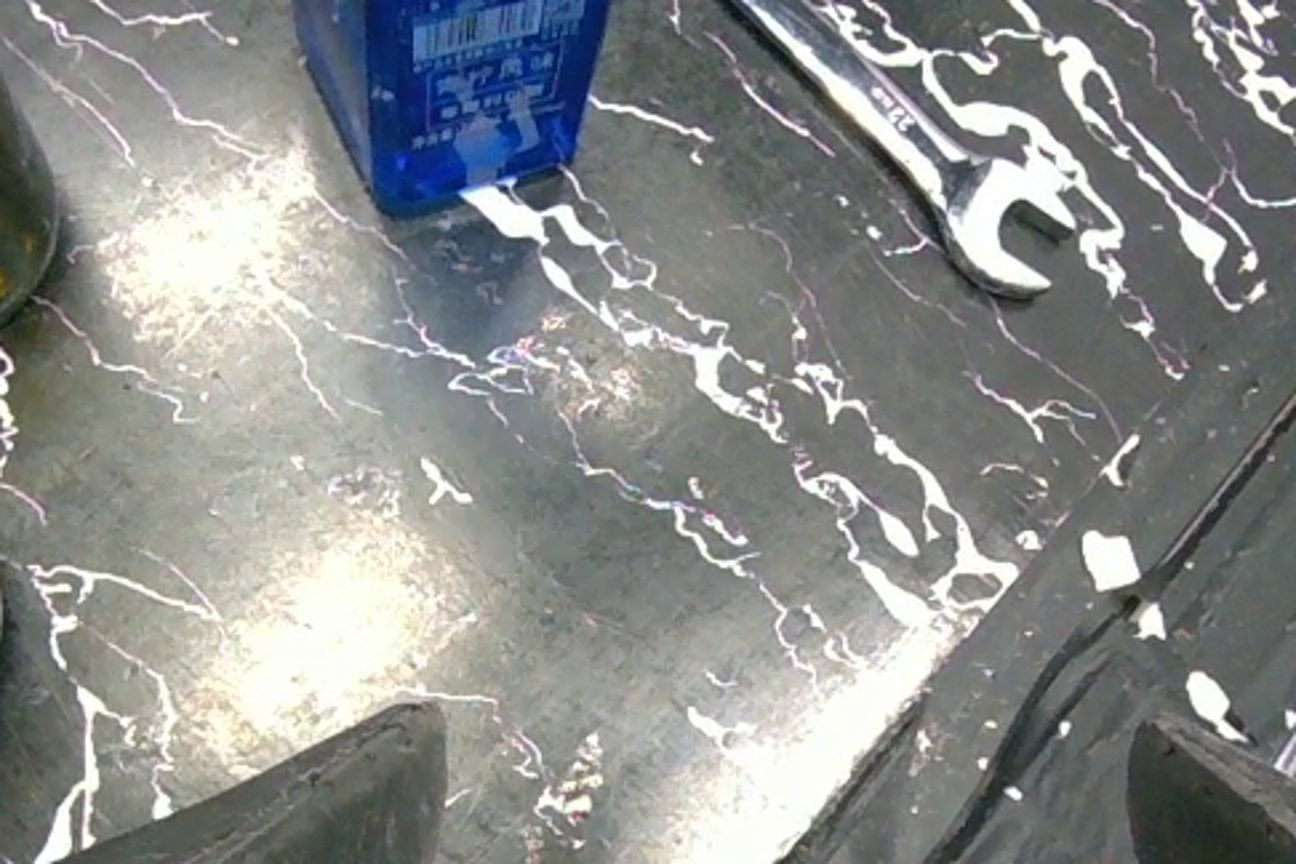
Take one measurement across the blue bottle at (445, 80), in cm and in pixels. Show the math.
Physical size: about 6.9 cm
Opposite edges: (316, 80), (590, 80)
Size in pixels = 590 - 316 = 274 px
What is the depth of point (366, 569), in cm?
28.9
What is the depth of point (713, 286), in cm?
33.6
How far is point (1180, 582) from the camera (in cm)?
37.1
